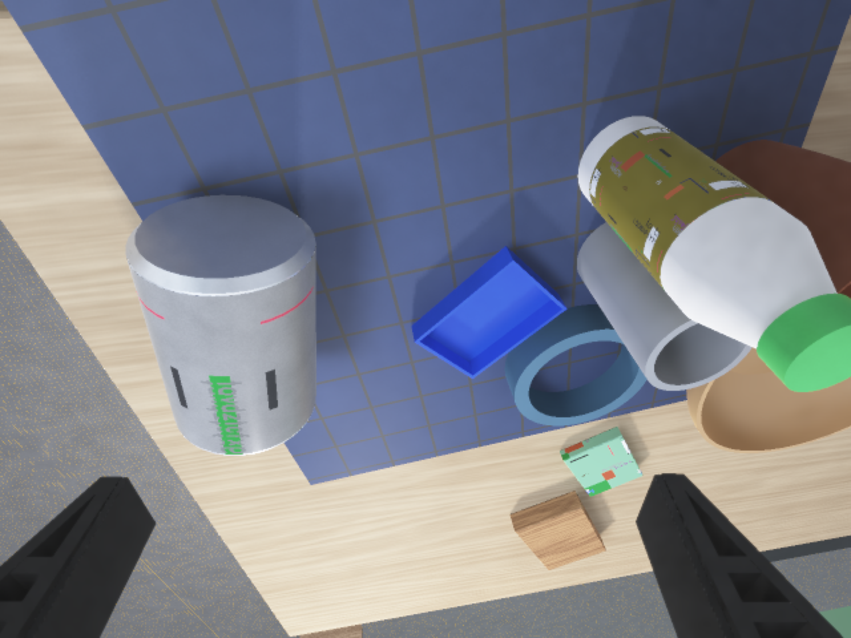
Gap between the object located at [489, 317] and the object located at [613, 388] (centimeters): 0.8
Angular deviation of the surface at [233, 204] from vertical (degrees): 0
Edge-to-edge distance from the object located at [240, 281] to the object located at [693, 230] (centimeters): 13.4
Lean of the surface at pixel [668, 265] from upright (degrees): 0
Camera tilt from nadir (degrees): 42
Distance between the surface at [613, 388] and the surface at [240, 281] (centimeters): 27.4
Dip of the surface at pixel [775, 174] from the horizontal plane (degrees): 82
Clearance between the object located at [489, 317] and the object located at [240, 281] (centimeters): 6.0
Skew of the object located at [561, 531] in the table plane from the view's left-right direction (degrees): 65
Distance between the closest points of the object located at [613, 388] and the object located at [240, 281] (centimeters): 12.8
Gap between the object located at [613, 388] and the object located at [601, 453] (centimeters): 6.4
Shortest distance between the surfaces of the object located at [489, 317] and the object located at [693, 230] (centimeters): 4.8
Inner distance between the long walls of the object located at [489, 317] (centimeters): 5.1
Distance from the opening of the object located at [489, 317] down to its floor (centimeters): 1.3
